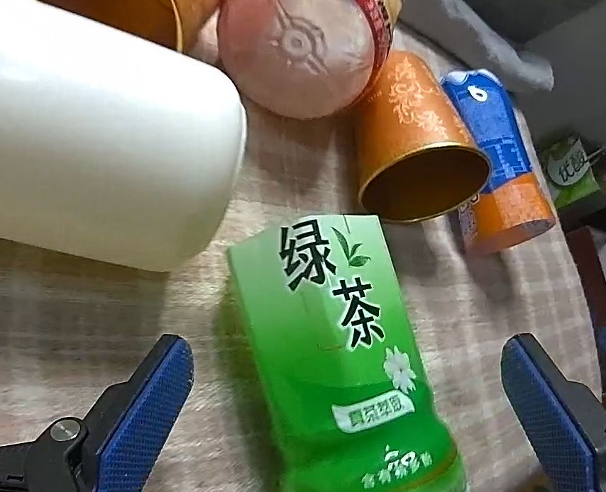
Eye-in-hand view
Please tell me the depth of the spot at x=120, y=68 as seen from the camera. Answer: 3.9 inches
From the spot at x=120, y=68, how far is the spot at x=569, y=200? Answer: 29.6 inches
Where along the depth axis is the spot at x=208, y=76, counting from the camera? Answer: 4.8 inches
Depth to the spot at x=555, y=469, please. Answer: 2.9 inches
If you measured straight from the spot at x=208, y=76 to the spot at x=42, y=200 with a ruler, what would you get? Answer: 2.4 inches
